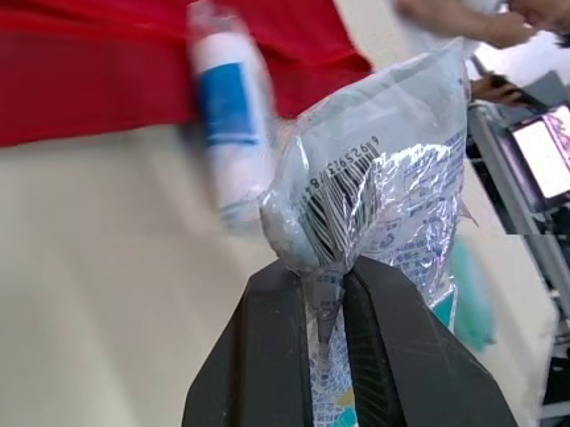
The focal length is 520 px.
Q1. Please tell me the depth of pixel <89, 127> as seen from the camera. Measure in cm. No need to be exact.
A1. 17

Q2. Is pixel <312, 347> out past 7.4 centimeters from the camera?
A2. yes

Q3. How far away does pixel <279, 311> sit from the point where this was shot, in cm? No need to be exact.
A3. 7

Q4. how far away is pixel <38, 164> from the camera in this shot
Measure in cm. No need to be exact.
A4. 15

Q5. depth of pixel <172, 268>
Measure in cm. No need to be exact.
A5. 18

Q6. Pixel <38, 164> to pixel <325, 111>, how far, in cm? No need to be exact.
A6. 10

